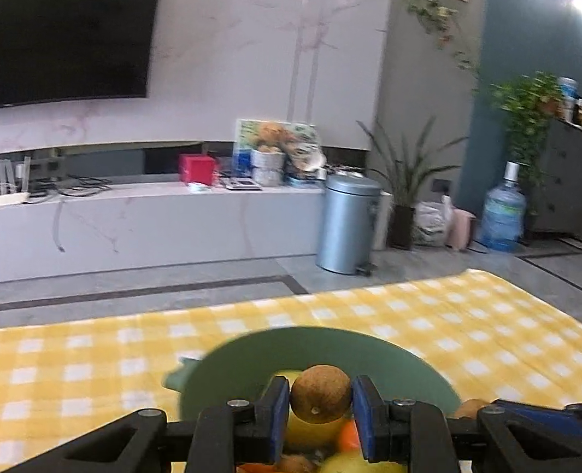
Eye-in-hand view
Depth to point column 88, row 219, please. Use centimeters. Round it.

147 centimeters.

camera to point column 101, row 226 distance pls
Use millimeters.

1500 millimeters.

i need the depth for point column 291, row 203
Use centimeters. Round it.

182 centimeters.

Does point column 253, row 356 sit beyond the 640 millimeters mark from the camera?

Nope.

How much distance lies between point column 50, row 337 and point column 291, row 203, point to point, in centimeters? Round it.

146 centimeters.

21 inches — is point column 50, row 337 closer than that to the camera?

Yep.

